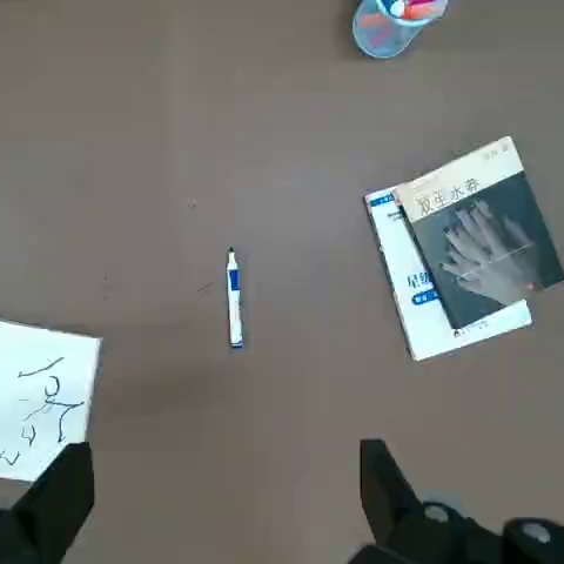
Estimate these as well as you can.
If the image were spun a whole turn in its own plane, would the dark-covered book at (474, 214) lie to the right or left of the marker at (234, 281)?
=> right
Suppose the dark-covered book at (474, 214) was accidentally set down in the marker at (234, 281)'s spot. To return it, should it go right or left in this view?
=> right
